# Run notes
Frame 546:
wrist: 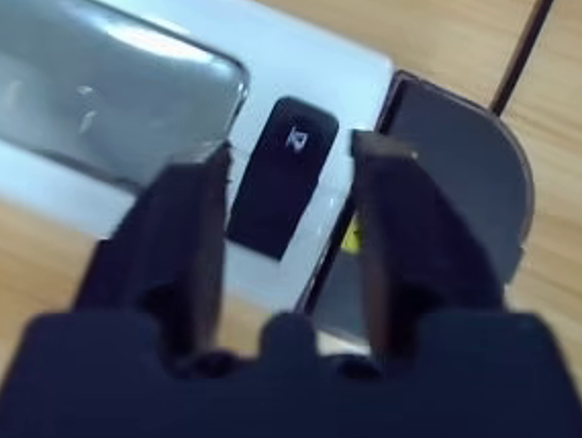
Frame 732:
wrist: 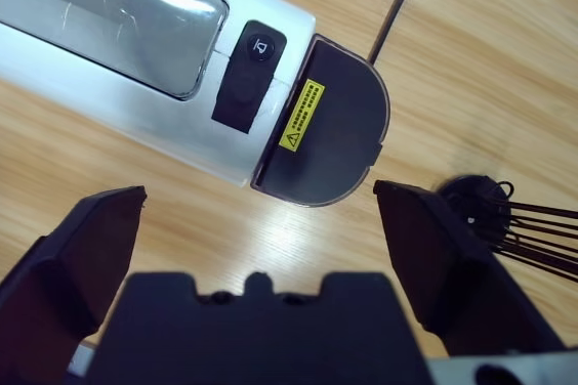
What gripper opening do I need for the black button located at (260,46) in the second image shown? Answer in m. Around 0.012 m across.
